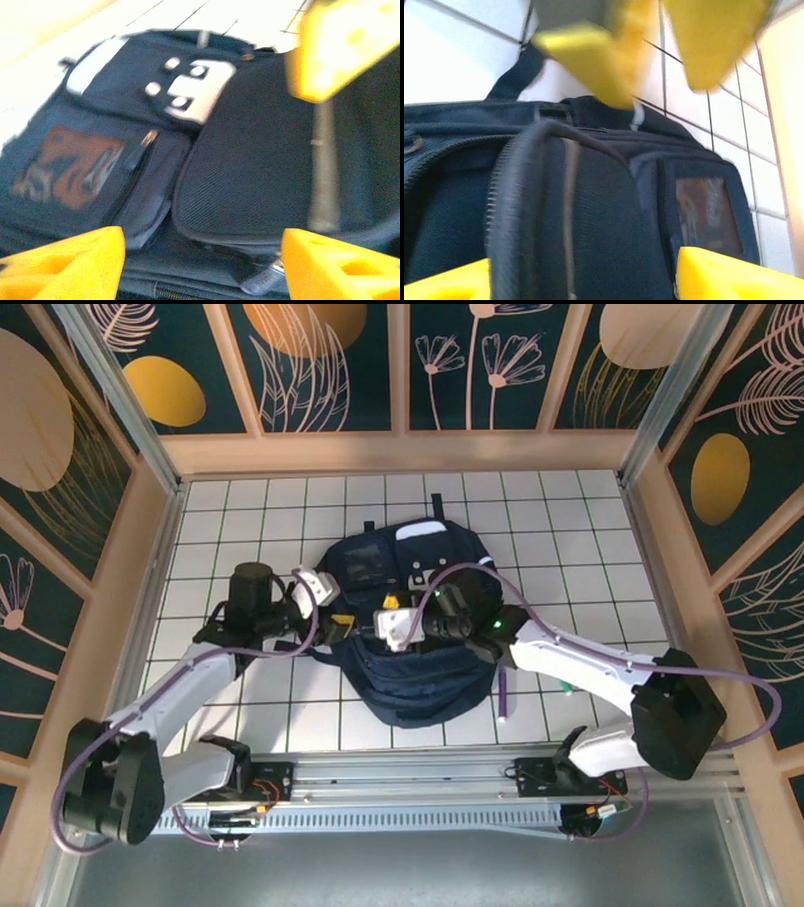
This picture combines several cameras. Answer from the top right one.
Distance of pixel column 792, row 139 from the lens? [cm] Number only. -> 58.0
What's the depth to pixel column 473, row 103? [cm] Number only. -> 19.3
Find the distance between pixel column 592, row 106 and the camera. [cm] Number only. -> 25.9
